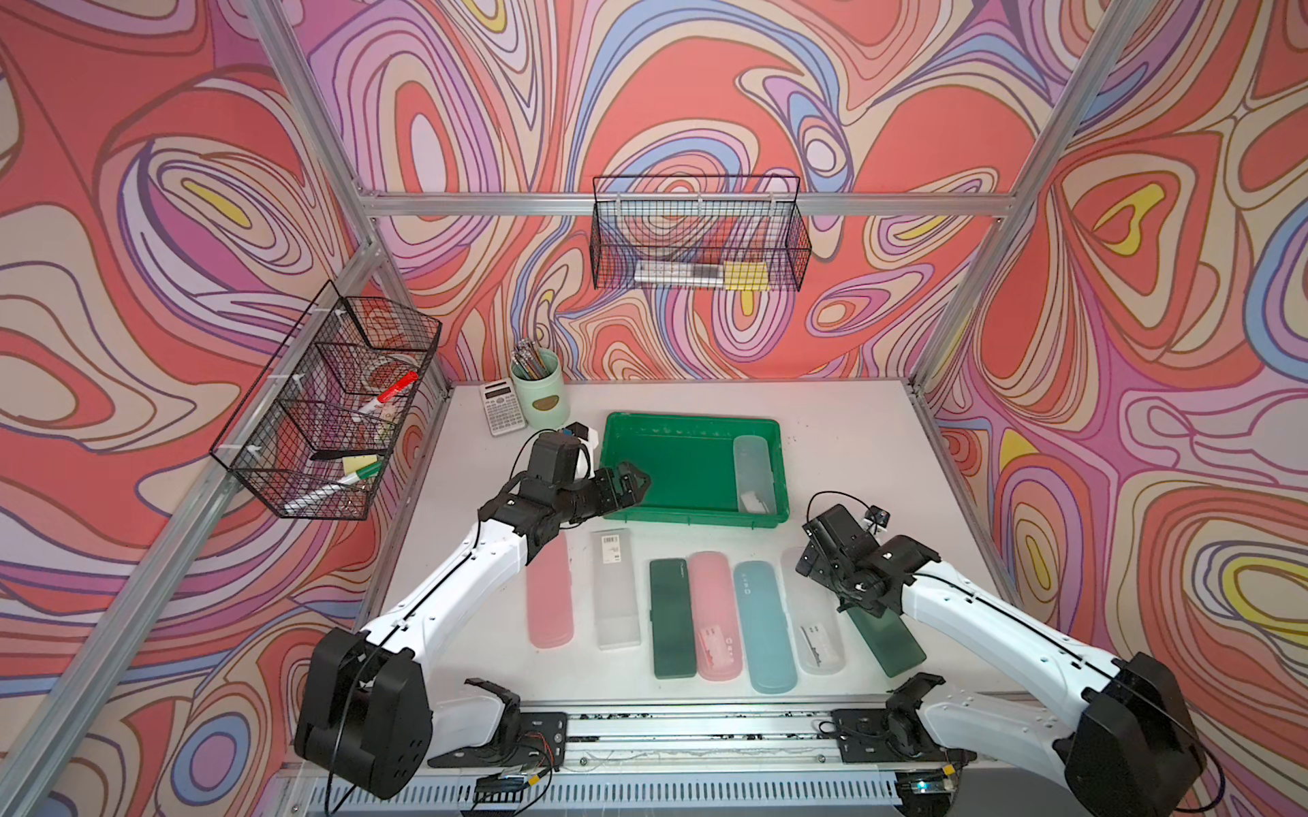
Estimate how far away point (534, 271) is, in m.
1.047
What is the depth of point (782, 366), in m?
1.246
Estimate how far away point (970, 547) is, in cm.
95.9
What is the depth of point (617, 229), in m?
0.981
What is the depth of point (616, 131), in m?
0.845
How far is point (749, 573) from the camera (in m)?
0.912
